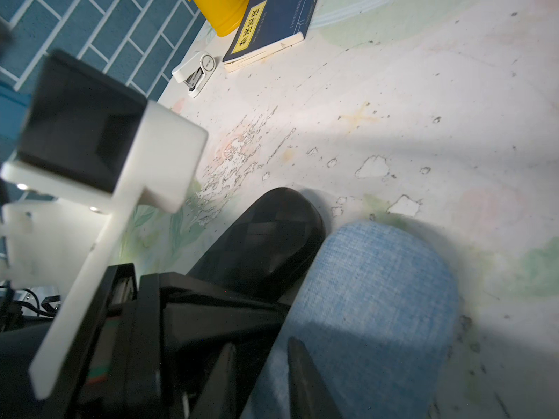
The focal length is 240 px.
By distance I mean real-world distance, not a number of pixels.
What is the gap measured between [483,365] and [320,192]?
12.5cm

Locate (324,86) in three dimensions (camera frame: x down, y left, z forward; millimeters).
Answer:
(-112, -43, 238)

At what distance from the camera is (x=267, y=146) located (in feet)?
0.809

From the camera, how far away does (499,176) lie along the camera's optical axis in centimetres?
13.7

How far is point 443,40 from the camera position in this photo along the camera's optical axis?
192 millimetres

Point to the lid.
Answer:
(376,297)

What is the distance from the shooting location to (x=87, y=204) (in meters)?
0.062

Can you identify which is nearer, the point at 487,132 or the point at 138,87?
the point at 487,132

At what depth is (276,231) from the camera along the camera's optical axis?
15.6 cm

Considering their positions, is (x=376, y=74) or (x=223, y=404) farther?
(x=376, y=74)

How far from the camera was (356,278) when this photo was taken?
10.0 cm

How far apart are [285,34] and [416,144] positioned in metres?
0.225

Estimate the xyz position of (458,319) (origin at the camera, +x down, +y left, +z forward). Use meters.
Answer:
(0.050, -0.086, 0.121)

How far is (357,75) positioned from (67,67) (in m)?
0.220

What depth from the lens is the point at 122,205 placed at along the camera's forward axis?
0.065 m

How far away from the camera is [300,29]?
288 millimetres

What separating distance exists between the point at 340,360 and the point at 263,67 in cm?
32.4

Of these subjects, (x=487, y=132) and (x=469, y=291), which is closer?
(x=469, y=291)
